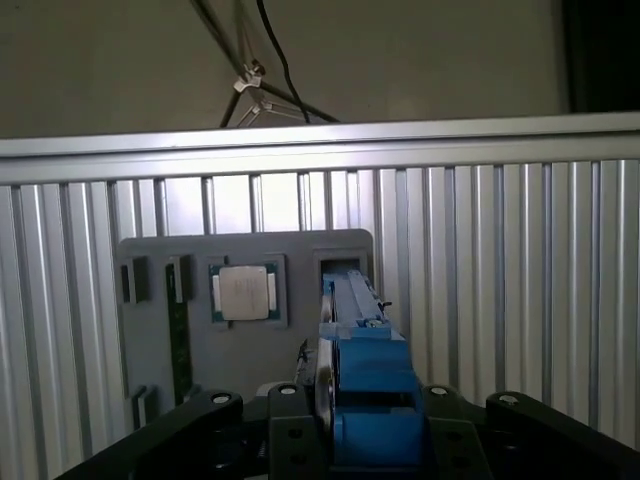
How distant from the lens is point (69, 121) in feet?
3.62

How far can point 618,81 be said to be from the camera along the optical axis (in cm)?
99.7

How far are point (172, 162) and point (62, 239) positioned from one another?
0.370 ft

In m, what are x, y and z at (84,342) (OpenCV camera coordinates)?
(-0.202, 0.085, 0.329)

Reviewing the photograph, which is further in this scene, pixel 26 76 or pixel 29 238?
pixel 26 76

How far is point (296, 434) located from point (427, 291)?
0.855 feet

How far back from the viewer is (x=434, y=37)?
106.7cm

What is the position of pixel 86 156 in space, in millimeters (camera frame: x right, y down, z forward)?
(-194, -71, 320)

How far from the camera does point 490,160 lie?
0.32 metres

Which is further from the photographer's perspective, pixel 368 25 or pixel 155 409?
pixel 368 25

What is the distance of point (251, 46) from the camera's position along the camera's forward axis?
104.8 cm

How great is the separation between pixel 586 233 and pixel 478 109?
2.802 feet

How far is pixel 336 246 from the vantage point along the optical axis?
31.4 centimetres

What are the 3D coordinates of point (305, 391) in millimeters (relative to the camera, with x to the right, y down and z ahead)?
(-4, 40, 104)

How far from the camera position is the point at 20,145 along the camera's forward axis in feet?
1.04

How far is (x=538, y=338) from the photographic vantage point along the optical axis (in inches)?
12.92

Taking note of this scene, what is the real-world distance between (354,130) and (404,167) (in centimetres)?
5.1

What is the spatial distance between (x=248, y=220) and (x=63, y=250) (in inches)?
6.19

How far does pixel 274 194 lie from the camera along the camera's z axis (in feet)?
1.05

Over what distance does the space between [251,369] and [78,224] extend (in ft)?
0.61

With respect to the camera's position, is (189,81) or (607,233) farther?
(189,81)
